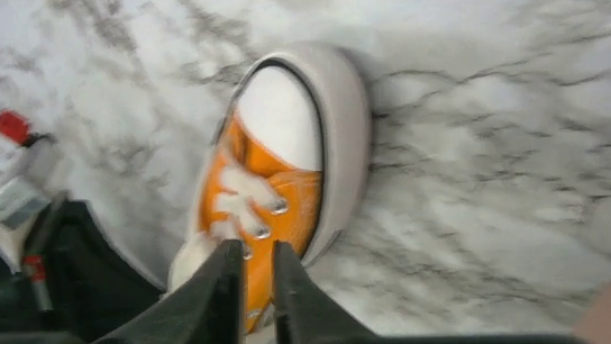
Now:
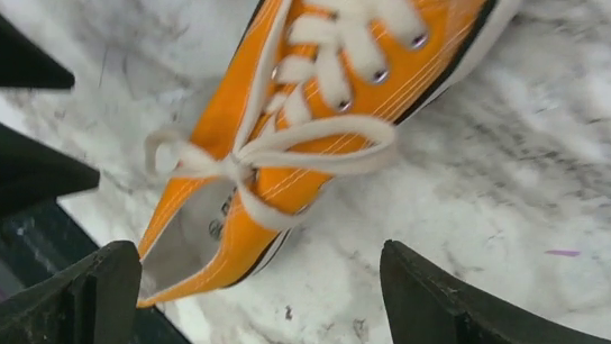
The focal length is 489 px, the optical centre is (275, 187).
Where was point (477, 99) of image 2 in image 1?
[366, 230]
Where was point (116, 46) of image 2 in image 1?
[148, 227]
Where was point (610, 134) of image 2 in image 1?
[459, 244]
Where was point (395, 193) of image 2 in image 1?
hidden
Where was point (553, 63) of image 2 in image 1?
[403, 196]
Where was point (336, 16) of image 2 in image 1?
[229, 194]
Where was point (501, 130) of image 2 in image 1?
[389, 253]
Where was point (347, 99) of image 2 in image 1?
[248, 251]
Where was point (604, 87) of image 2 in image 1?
[442, 207]
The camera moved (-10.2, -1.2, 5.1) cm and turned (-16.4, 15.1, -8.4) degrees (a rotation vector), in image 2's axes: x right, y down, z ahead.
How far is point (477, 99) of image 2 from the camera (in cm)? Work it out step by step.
In image 1: (366, 230)
Lens distortion: small
Corrected for the turn = (366, 230) rotated by (16.4, -15.1, 8.4) degrees = (239, 92)
Disparity in x = 239 - 477 = -238 px
Pixels from centre = 239 - 275 = -36 px
Depth = (focal length * move right - pixels from centre * move ahead) / disparity = (489 * (-10.2) - (-36) * 5.1) / (-238) = (-4987.8 - (-183.6)) / (-238) = -4804.2 / (-238) = 20.2 cm
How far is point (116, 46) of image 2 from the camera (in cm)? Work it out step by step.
In image 1: (148, 227)
Lens distortion: small
Corrected for the turn = (148, 227) rotated by (16.4, -15.1, 8.4) degrees = (-3, 49)
Disparity in x = -3 - 116 = -119 px
Pixels from centre = -3 - 275 = -278 px
Depth = (focal length * move right - pixels from centre * move ahead) / disparity = (489 * (-10.2) - (-278) * 5.1) / (-119) = (-4987.8 - (-1417.8)) / (-119) = -3570 / (-119) = 30.0 cm
